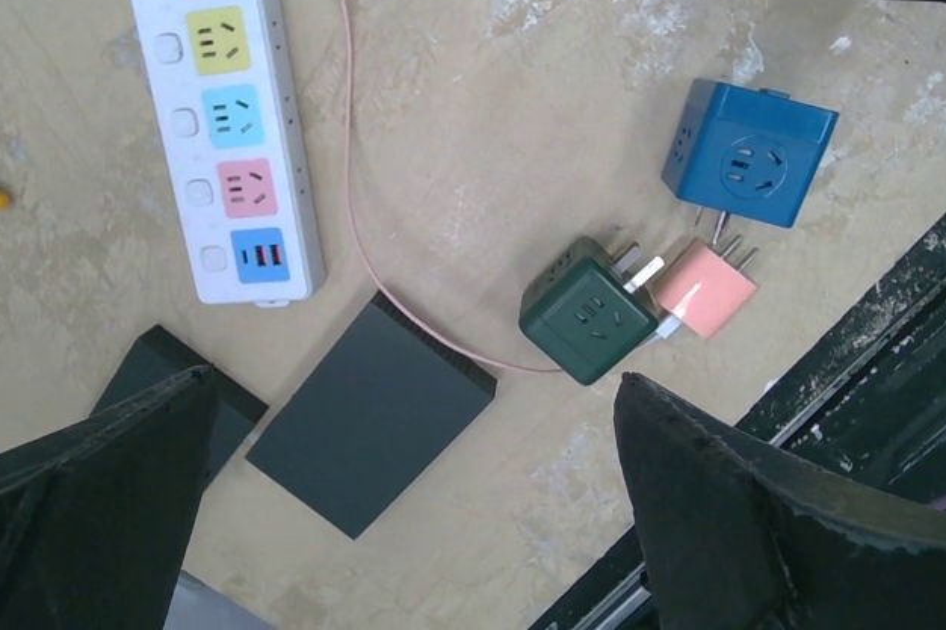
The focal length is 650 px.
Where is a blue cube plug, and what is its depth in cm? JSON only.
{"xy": [754, 138], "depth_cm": 30.8}
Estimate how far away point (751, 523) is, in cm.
8.2
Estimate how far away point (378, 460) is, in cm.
44.0
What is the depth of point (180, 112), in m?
0.38
